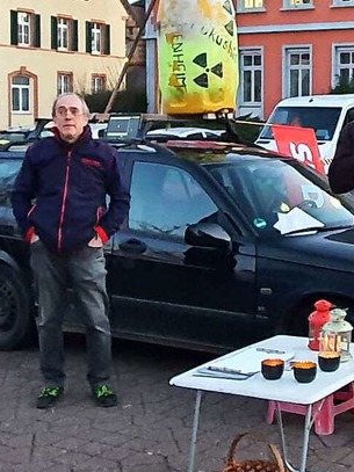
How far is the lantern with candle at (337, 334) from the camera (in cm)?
483.6
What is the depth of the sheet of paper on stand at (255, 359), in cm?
468.0
